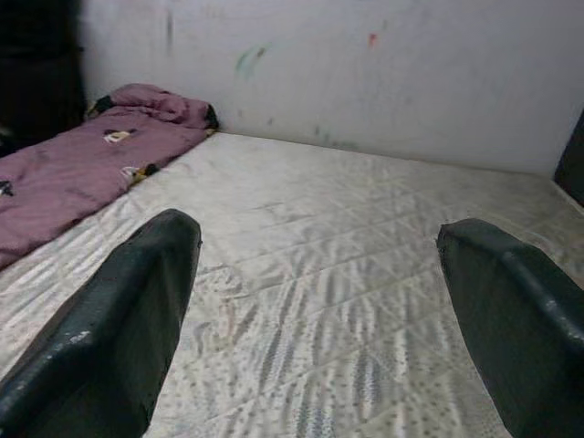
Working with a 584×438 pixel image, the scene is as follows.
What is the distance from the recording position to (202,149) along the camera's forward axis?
4.214 ft

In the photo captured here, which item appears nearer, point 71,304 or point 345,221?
point 71,304

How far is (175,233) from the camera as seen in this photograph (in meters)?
0.086

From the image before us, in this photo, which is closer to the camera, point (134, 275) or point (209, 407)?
point (134, 275)

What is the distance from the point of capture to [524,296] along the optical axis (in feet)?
0.221

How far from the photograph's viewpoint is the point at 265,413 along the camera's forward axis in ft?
1.599

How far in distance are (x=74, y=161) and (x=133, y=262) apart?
117.2 cm

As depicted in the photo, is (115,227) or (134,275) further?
(115,227)

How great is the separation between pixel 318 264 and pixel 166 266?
2.329 ft

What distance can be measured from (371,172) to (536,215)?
1.587 feet

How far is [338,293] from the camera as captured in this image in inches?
27.64

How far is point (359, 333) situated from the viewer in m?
0.620

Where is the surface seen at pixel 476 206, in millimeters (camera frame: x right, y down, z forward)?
(530, -23, 1065)

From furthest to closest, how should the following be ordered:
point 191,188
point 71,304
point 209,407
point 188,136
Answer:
point 188,136
point 191,188
point 209,407
point 71,304

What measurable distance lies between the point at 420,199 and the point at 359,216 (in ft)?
0.768

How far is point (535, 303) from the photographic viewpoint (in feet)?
0.213

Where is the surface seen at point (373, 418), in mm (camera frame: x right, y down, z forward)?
(109, 271, 494)

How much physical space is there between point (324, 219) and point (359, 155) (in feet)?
1.638

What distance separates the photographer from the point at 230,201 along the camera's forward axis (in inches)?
38.57

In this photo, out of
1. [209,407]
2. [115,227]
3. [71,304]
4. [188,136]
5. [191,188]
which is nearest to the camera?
[71,304]

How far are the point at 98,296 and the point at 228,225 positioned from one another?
825 mm

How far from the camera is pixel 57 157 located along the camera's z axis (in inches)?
42.45

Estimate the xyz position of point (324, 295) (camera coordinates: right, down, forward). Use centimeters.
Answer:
(6.0, 15.0, 69.4)
